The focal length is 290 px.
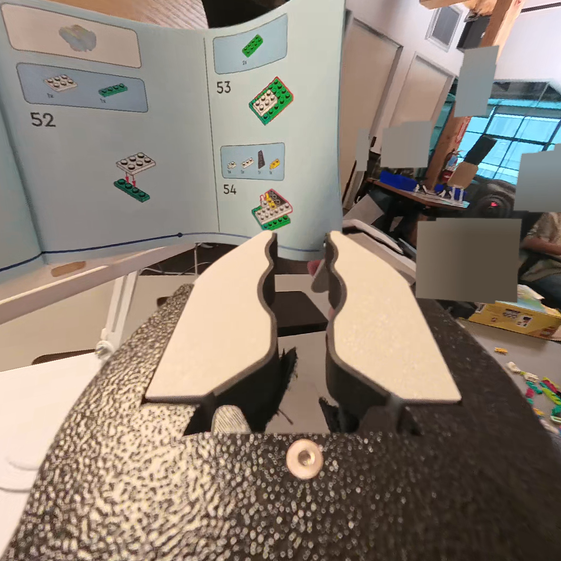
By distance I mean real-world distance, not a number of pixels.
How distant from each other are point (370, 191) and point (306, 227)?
3070 mm

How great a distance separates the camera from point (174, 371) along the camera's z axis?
0.07 meters

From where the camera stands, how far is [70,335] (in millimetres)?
355

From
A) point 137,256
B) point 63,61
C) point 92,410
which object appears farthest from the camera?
point 137,256

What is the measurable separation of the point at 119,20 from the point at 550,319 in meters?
0.84

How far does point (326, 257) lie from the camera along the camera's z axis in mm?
123

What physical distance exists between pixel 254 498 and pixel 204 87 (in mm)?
197

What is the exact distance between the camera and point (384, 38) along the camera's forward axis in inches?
140.93

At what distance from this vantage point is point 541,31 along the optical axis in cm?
334.0

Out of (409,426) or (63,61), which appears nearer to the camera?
(409,426)

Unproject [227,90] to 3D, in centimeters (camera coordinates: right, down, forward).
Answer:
(-3.0, -11.1, 16.3)

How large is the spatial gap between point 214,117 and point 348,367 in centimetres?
16.8

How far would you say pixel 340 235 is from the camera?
0.392ft

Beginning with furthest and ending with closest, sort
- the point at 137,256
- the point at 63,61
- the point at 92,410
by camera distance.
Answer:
the point at 137,256 → the point at 63,61 → the point at 92,410

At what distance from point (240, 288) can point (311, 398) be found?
0.30 meters

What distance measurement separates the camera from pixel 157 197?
193 mm

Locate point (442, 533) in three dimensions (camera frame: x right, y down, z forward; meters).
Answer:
(0.023, 0.036, 0.044)

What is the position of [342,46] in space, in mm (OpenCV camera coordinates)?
(28, -105, 121)

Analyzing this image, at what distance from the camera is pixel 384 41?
3.61m

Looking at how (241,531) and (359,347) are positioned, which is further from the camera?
(359,347)

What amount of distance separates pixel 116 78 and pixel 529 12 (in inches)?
231.55

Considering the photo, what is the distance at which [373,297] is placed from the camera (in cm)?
8.9
